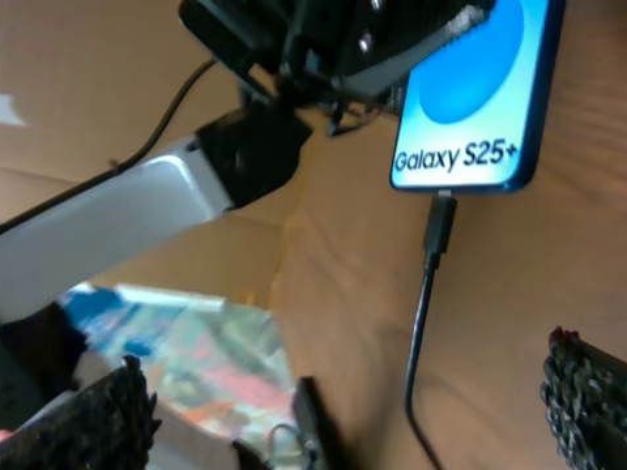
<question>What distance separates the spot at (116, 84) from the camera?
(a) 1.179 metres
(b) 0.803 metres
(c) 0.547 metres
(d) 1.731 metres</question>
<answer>(b) 0.803 metres</answer>
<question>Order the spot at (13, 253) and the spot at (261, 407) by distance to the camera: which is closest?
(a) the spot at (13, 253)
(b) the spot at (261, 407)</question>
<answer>(a) the spot at (13, 253)</answer>
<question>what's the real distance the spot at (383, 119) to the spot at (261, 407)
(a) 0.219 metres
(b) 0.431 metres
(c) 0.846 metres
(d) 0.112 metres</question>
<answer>(c) 0.846 metres</answer>
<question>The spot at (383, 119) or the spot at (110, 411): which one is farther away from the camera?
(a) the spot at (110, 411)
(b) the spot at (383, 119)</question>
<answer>(b) the spot at (383, 119)</answer>
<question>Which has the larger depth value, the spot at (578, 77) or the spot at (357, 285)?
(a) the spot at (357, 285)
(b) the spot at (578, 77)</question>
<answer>(a) the spot at (357, 285)</answer>
